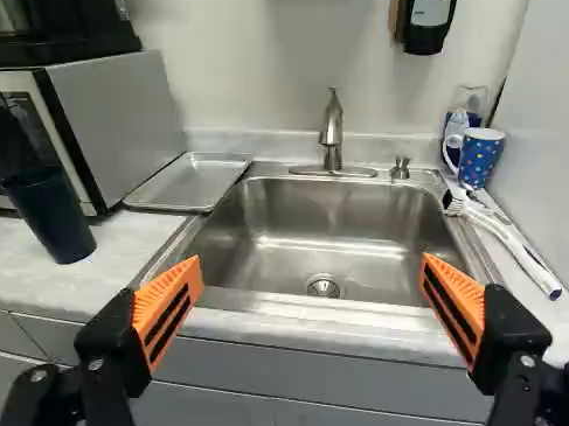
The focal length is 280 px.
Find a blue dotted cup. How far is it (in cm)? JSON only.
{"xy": [480, 144], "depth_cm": 64.8}
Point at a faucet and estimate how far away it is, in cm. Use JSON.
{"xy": [330, 135], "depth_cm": 56.0}
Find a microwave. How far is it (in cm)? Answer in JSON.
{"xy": [99, 118], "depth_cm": 57.2}
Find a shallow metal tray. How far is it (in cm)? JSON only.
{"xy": [198, 179], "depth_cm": 79.1}
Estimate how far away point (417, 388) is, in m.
0.421
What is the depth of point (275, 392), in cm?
48.4
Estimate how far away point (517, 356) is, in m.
0.106
